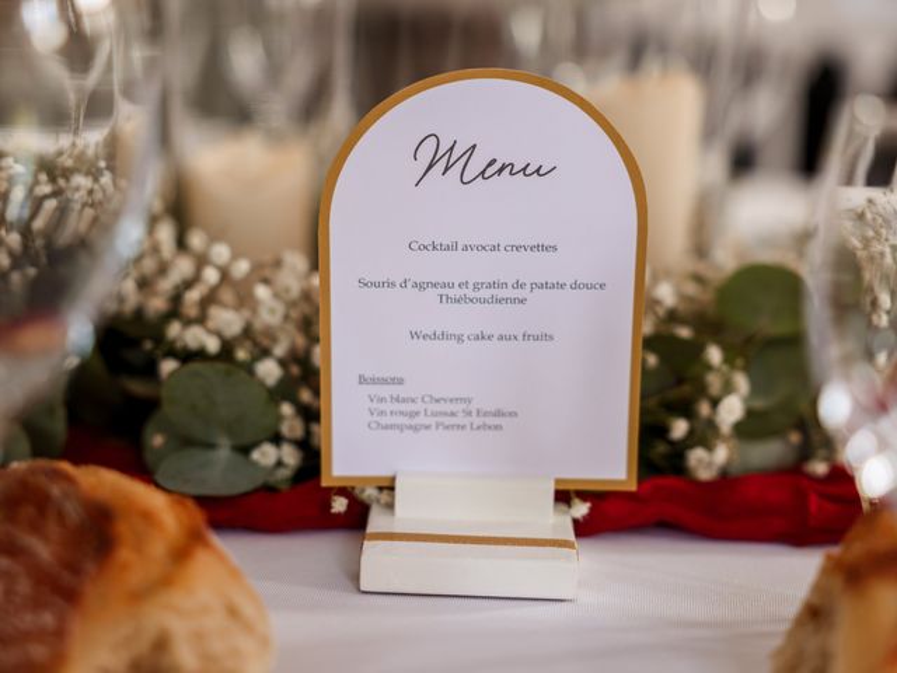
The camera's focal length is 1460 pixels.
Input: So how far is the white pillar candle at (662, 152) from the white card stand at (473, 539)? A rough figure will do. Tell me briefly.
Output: It's about 16 inches.
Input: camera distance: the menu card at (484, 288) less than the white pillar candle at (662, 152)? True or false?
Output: true
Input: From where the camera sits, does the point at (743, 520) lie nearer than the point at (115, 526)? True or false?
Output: false
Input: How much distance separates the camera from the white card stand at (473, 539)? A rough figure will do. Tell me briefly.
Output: The white card stand at (473, 539) sits about 23 inches away.
